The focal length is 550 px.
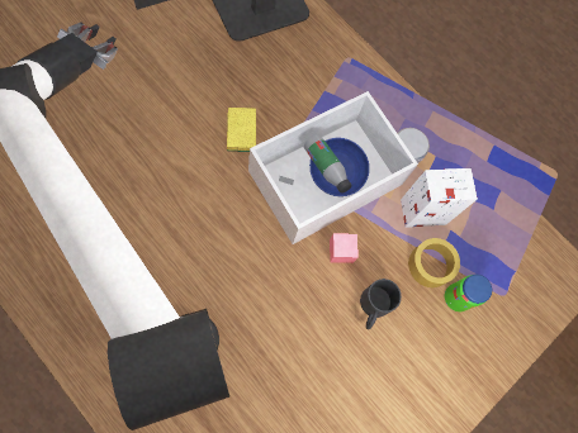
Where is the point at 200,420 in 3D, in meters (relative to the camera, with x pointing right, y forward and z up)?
(-0.172, 1.096, -0.401)

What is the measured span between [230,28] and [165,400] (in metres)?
1.101

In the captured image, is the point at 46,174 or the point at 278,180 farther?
the point at 278,180

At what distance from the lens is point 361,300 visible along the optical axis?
1183mm

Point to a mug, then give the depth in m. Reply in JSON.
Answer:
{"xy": [380, 298], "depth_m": 1.202}

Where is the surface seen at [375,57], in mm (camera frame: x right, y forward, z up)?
(221, 1398, 404)

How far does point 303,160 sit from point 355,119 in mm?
167

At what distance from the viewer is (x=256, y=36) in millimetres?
1381

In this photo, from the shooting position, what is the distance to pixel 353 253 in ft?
3.863

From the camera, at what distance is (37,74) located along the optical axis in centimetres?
80.2

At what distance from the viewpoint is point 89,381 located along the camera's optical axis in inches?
43.28

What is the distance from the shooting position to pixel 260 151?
1.179 m

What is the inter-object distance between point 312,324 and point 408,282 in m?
0.235

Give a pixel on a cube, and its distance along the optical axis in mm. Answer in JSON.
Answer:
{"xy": [344, 248], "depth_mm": 1179}

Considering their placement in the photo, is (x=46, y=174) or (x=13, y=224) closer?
(x=46, y=174)

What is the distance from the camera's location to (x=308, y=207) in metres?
1.252

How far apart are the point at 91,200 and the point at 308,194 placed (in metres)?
0.702

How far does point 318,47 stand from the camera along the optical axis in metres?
1.392
